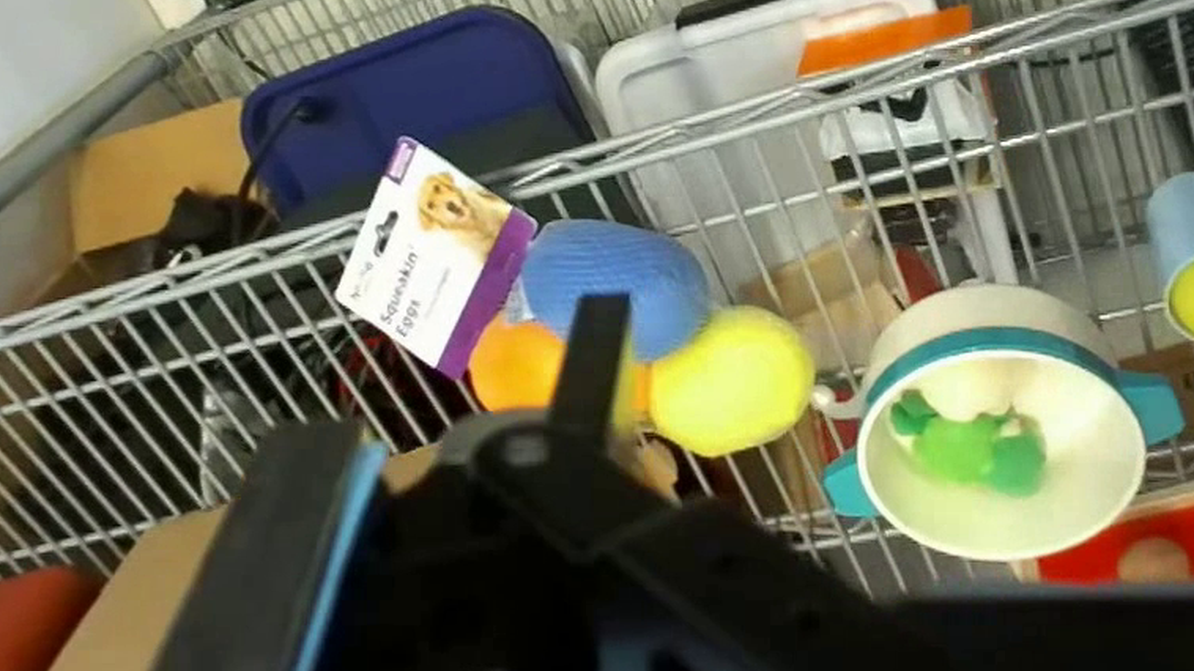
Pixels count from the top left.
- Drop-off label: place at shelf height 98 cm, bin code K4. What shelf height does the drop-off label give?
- 98 cm
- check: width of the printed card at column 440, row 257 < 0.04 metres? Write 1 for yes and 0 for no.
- 0
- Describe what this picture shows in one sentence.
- A dark gripper is in front of a wire rack, near blue, yellow and orange egg-shaped dog toys attached to a card and a white toy pot with teal handles and green pieces inside.
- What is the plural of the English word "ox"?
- Oxen
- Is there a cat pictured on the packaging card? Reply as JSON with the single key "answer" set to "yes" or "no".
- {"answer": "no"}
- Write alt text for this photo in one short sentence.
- A black gripper reaches toward colorful squeaky dog toys by a wire rack.
